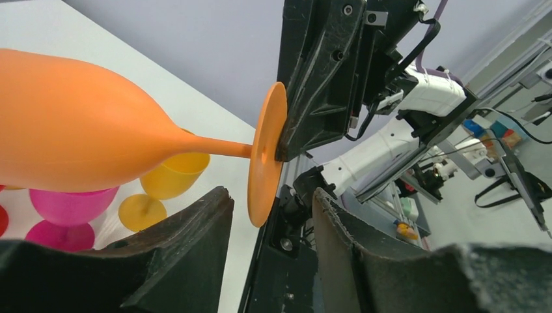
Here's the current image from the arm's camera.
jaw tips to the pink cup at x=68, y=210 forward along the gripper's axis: 5.1 cm
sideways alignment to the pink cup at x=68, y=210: 20.4 cm left
